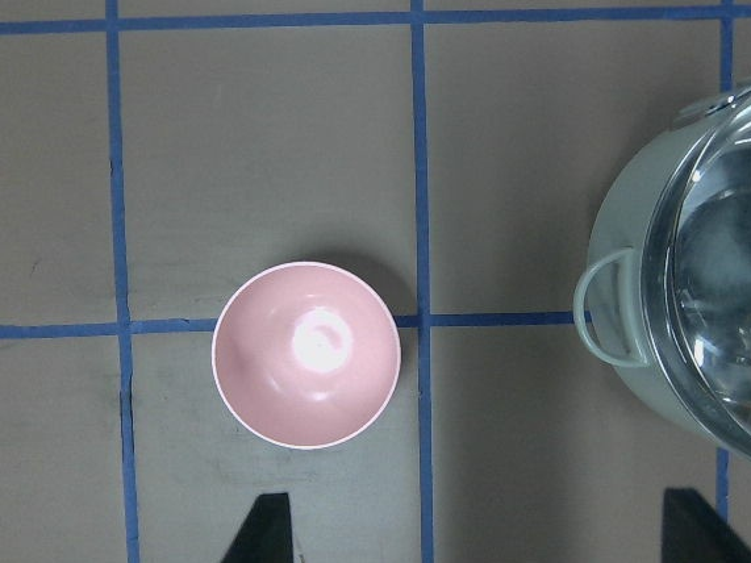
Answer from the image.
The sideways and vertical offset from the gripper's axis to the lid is 21.7 cm right and 5.7 cm up.
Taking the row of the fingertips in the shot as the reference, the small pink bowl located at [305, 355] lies above it.
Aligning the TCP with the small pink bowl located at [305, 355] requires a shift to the left.
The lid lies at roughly 43.7 cm from the camera.
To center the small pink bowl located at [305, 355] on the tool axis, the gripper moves 10.7 cm left and 3.1 cm down.
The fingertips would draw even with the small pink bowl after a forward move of 32.0 cm.
